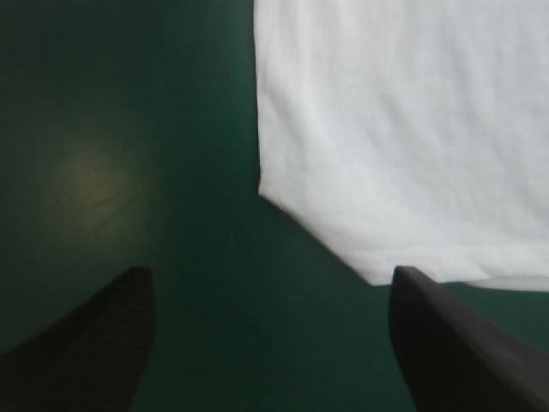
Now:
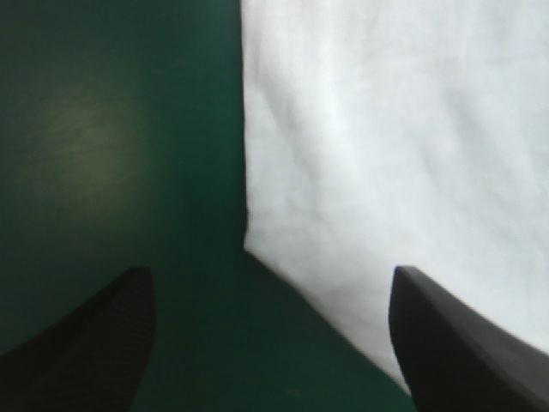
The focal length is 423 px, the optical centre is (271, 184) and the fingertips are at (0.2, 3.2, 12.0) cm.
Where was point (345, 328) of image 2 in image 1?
[324, 239]
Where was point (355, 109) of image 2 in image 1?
[325, 106]
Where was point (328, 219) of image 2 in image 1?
[311, 170]
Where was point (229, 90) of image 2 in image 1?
[248, 96]
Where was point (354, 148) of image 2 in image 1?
[326, 127]
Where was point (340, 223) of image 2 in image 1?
[319, 172]
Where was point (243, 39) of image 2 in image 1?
[256, 67]
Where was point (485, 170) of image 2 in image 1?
[409, 141]
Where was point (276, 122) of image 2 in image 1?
[277, 114]
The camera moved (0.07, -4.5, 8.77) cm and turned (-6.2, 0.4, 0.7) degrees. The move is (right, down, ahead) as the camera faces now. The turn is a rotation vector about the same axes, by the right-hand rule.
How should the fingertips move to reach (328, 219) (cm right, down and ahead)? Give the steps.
Match in image 1: (311, 170)
Lens distortion: small
With the camera's turn undone = (311, 170) rotated by (6.2, -0.4, -0.7) degrees = (308, 123)
Disparity in y = 123 - 219 = -96 px
Pixels from centre = 123 - 184 = -61 px
Depth = (focal length * move down - pixels from centre * move ahead) / disparity = (423 * (-4.5) - (-61) * 8.77) / (-96) = (-1903.5 - (-534.97)) / (-96) = -1368.53 / (-96) = 14.3 cm
Right of the camera = (x - centre x) * depth / focal length = (328 - 271) * 14.3 / 423 = 1.9 cm
Down from the camera = (y - centre y) * depth / focal length = (219 - 184) * 14.3 / 423 = 1.2 cm
From the fingertips = (right, down, depth) - fingertips = (1.9, 1.2, 14.3) - (0.2, 3.2, 12.0) = (1.7, -2.0, 2.3) cm
Is that point where the fingertips would close? no
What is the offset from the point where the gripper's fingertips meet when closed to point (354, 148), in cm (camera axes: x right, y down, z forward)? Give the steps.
Match in image 1: (326, 127)
Lens distortion: small
With the camera's turn undone = (326, 127) rotated by (6.2, -0.4, -0.7) degrees = (323, 79)
Disparity in y = 79 - 148 = -69 px
Pixels from centre = 79 - 184 = -105 px
Depth = (focal length * move down - pixels from centre * move ahead) / disparity = (423 * (-4.5) - (-105) * 8.77) / (-69) = (-1903.5 - (-920.85)) / (-69) = -982.65 / (-69) = 14.2 cm
Right of the camera = (x - centre x) * depth / focal length = (354 - 271) * 14.2 / 423 = 2.8 cm
Down from the camera = (y - centre y) * depth / focal length = (148 - 184) * 14.2 / 423 = -1.2 cm
From the fingertips = (right, down, depth) - fingertips = (2.8, -1.2, 14.2) - (0.2, 3.2, 12.0) = (2.6, -4.4, 2.2) cm
Is that point where the fingertips would close? no
